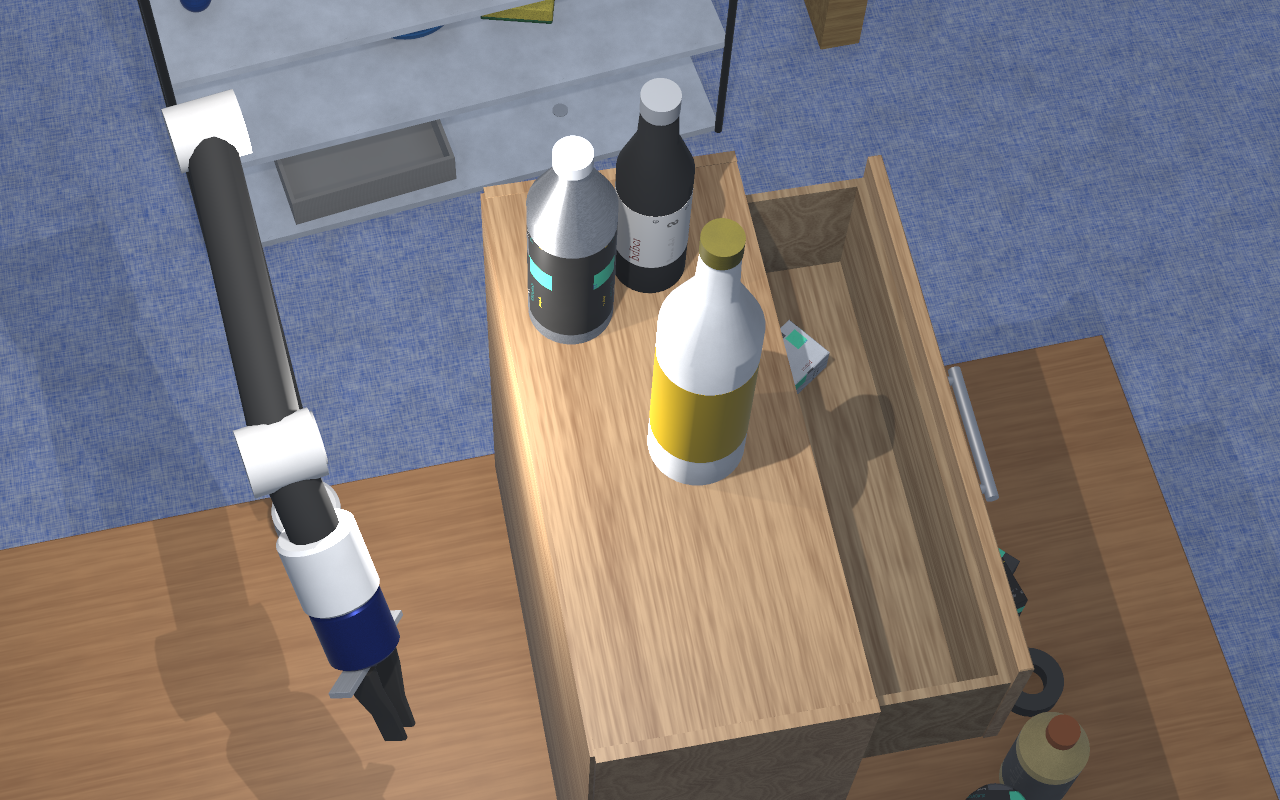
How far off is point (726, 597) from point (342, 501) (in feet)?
2.301

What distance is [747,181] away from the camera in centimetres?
333.4

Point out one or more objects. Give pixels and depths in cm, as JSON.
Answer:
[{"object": "bottle", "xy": [1046, 757], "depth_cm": 199.5}]

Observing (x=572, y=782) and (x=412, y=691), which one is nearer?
(x=572, y=782)

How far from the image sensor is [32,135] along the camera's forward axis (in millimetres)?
3326

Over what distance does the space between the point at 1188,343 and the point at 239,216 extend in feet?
6.347

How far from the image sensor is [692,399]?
154.4cm

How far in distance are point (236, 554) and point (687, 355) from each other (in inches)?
33.03

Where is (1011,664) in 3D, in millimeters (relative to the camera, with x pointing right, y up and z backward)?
(282, -200, -1639)

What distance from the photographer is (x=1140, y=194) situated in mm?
3349

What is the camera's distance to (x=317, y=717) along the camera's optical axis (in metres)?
2.112

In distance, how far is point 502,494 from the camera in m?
2.186

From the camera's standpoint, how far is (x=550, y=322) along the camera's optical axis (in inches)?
66.83

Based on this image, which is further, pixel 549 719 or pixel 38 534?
pixel 38 534

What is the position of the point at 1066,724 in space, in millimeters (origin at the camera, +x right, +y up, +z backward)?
(391, -297, -1982)

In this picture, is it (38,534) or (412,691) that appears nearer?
(412,691)

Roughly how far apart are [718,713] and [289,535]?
349 millimetres

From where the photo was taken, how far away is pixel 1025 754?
201.0 cm
